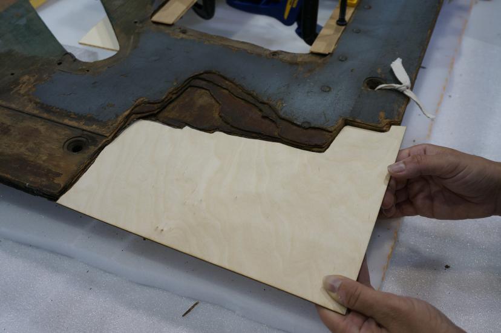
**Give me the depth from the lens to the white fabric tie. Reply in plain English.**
Maybe 728 millimeters.

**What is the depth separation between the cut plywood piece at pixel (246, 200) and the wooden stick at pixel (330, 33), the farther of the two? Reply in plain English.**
It's 169 millimeters farther away.

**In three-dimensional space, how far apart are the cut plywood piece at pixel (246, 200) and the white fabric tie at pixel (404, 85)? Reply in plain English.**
217 millimeters

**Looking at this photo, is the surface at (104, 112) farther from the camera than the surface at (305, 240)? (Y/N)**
Y

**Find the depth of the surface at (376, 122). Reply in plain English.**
The depth is 703 millimeters.

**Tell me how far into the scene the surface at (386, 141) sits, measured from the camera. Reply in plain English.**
Roughly 691 millimeters from the viewpoint.

